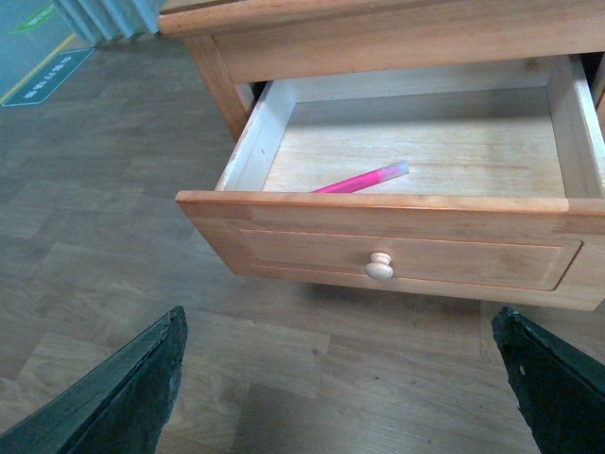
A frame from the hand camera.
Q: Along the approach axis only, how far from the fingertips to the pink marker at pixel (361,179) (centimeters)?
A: 32.6
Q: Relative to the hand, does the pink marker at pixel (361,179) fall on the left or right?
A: right
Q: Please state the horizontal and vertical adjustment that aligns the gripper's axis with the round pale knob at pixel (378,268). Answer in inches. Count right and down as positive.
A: [2.2, 4.7]
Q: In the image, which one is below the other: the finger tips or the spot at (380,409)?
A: the spot at (380,409)
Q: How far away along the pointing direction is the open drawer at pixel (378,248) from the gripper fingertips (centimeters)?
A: 20.3
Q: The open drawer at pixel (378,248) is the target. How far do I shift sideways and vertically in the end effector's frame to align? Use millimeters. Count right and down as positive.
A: [57, 107]
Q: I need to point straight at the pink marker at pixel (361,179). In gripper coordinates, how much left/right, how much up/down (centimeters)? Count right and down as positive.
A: [5.7, 9.3]
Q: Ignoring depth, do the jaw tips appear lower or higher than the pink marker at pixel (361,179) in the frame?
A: lower
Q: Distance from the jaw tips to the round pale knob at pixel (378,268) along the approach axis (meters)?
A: 0.189
